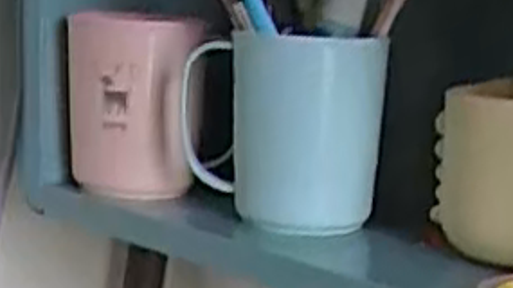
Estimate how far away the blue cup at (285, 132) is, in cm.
56.5
